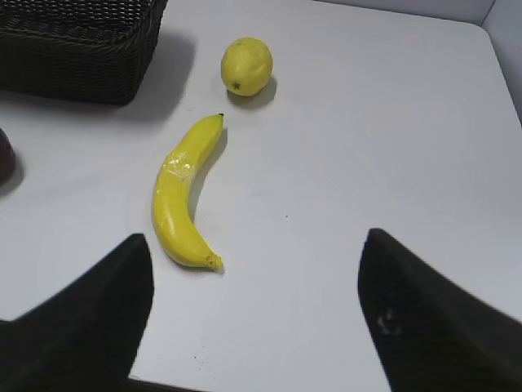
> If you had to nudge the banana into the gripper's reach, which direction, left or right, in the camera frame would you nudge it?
right
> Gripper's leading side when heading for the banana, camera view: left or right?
left
